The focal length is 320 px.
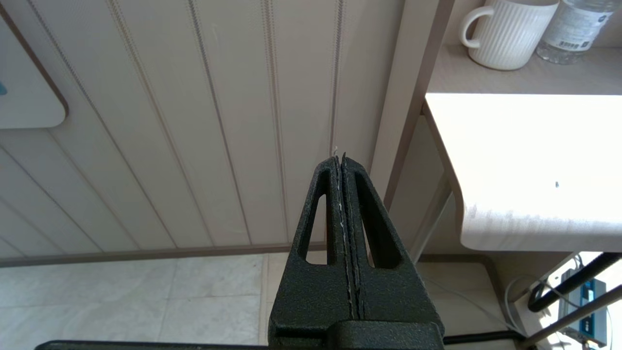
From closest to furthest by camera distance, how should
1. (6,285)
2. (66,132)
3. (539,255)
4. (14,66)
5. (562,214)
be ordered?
(562,214) → (14,66) → (66,132) → (539,255) → (6,285)

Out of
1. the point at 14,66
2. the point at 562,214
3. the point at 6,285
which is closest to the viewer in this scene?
the point at 562,214

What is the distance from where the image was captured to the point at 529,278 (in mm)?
930

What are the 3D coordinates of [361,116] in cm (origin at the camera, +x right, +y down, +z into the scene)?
(11.1, -14.5, 70.5)

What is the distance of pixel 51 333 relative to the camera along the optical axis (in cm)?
98.2

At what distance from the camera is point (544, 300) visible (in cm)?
92.2

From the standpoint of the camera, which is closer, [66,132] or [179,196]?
[66,132]

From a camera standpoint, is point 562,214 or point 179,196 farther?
point 179,196

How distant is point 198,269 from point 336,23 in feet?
2.982

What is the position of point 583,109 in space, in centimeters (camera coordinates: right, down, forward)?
(35.2, -9.4, 40.4)

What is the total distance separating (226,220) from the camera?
103.4 cm

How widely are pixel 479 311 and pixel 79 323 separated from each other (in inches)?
50.34

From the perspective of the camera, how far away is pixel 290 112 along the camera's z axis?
69.5 cm

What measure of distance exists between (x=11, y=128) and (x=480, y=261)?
1411 mm

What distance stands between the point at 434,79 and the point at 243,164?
1.723 ft

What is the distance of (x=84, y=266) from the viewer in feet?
3.674

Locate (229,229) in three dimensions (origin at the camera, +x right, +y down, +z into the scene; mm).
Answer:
(-282, 163, 1077)

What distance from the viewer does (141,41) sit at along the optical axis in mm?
574

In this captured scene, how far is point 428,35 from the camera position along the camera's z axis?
0.385 metres

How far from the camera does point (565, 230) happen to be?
13.26 inches

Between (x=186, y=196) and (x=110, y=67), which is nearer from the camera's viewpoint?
(x=110, y=67)

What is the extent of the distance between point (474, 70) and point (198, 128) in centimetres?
57.6

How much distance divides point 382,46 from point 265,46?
0.216 metres
